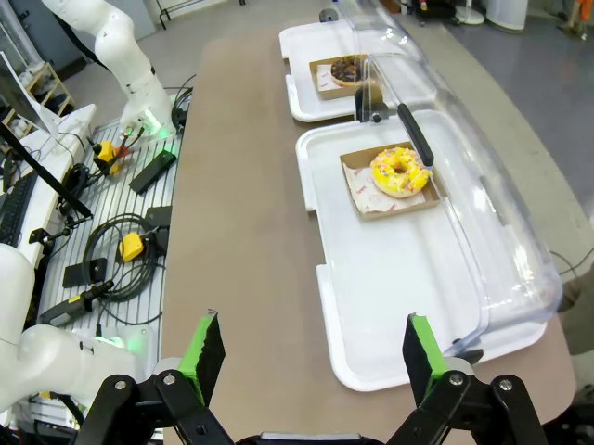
Let me know the depth of the point at (x=301, y=302). (Unit: metres)
Its depth is about 0.475 m.
What's farther from the viewpoint: the point at (x=397, y=320) or the point at (x=470, y=43)?
The more distant is the point at (x=470, y=43).
Straight-line distance, the point at (x=397, y=320) to the point at (x=301, y=302)? (Unit: metres)
My estimate is 0.138 m.
please estimate depth for the point at (x=531, y=349)
(Unit: metres)
Estimated at 0.366 m.
